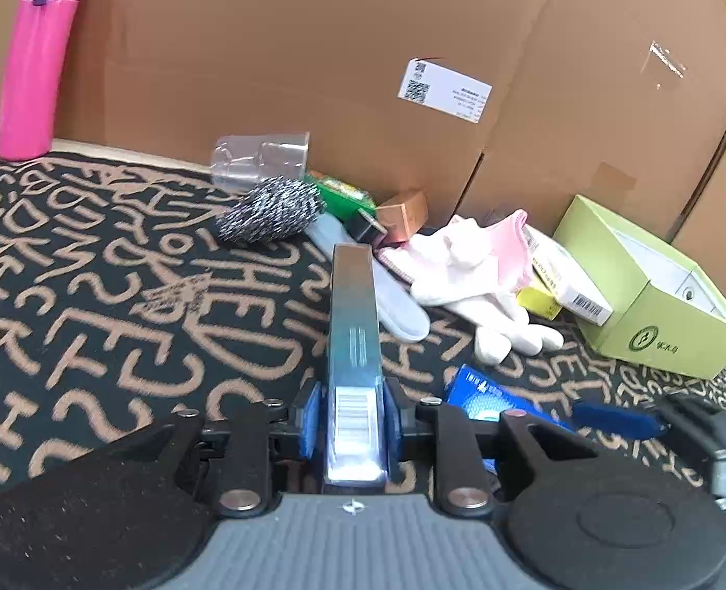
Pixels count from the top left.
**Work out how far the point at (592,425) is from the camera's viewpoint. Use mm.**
~206 mm

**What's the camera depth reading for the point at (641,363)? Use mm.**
~313 mm

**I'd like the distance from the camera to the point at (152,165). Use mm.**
~315 mm

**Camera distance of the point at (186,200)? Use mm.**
~278 mm

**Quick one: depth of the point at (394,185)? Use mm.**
~369 mm

